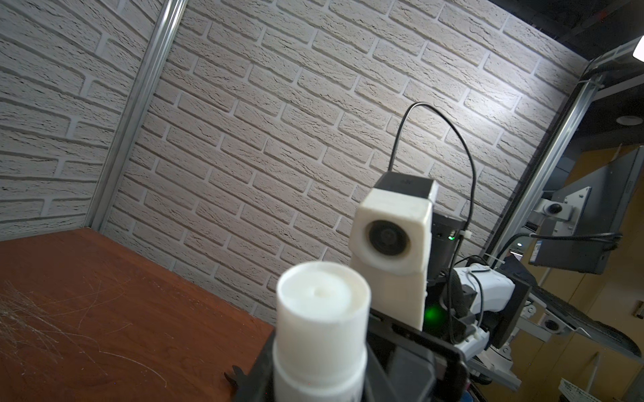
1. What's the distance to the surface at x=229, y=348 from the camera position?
The camera is 47.3 centimeters from the surface at x=229, y=348.
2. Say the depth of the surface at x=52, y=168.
Somewhere near 50.8 centimeters.
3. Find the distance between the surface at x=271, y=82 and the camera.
59.8 centimeters from the camera.
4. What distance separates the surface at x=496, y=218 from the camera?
I'd estimate 61.4 centimeters.
